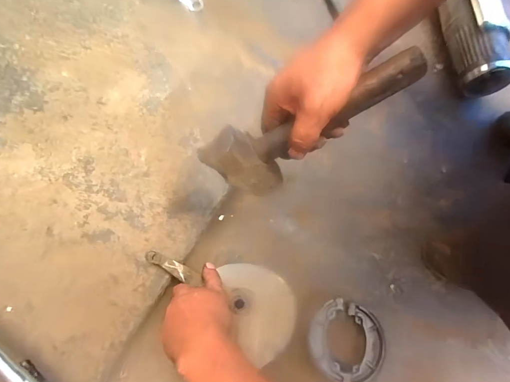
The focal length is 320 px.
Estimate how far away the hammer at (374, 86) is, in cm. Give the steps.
Edges: (199, 160), (427, 60)
Physical size parallel to the image plane ≈ 26.8 cm
Apparent size = sqrt((427 - 199)^2 + (160 - 60)^2) = 249 px
Distance from the camera = focal length * physical size / apparent size = 320 * 26.8 / 249 = 34.4 cm
